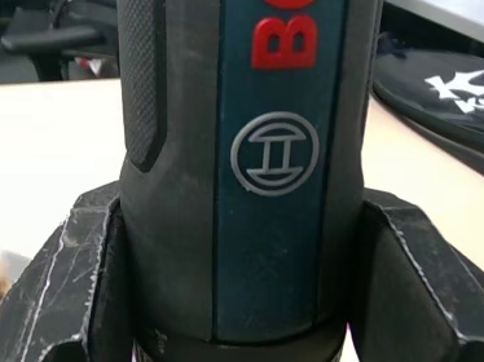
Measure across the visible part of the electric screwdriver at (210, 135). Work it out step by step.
Actual span ≈ 3.2 cm
Opposite edges: (126, 132), (360, 141)
Span in the image = √((360 − 126)² + (141 − 132)²) = 234 px
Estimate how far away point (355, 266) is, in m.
0.081
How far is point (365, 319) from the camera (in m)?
0.078
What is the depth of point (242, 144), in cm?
6.4
